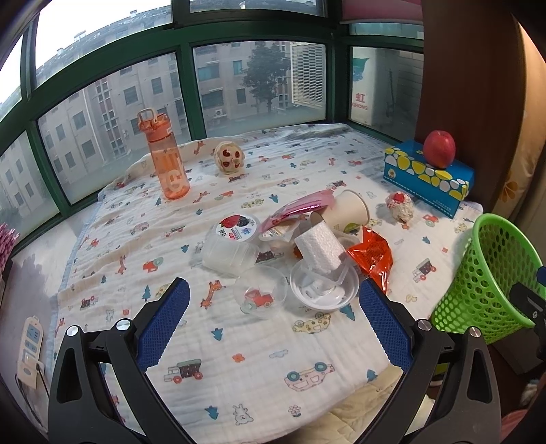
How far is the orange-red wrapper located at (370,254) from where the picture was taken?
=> 0.266 meters.
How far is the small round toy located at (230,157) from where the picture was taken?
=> 0.525 meters.
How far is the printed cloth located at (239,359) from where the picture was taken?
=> 0.213 meters.
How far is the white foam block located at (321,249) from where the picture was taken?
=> 0.262 meters.
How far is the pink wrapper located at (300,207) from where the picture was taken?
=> 0.325 meters.
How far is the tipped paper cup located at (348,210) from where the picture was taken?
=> 0.331 meters.
